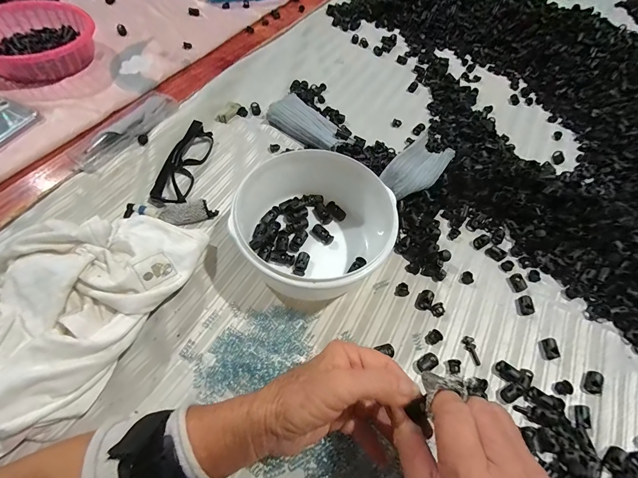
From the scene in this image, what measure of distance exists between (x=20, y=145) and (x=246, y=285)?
1.246ft

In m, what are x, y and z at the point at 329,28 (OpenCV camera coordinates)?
(0.022, -0.439, 0.660)

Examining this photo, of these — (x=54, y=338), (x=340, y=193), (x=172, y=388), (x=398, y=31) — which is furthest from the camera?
(x=398, y=31)

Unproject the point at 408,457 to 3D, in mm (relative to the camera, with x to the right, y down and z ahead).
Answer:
(58, 141, 204)

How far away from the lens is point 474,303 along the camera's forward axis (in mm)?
358

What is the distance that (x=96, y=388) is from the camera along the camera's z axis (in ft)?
0.867

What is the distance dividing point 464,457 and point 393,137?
42.3cm

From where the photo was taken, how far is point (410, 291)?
1.169 ft

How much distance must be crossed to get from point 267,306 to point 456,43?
0.659m

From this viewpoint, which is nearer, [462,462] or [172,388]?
[462,462]

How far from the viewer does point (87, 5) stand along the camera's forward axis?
0.706 m

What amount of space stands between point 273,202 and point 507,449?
31.0 centimetres

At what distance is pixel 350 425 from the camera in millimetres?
255

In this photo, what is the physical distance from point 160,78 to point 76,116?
0.143 m

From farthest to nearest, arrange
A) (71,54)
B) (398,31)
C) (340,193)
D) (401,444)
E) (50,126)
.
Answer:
1. (398,31)
2. (71,54)
3. (50,126)
4. (340,193)
5. (401,444)

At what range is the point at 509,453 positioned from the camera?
0.587 feet

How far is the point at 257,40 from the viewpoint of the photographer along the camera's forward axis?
0.623m

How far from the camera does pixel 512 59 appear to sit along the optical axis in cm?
61.4

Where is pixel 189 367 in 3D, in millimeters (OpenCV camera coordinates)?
(-121, 120, 296)

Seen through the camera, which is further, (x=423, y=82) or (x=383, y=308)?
(x=423, y=82)

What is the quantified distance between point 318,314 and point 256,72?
441 mm

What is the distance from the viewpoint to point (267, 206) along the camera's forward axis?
1.257 feet

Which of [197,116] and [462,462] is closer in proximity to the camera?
[462,462]
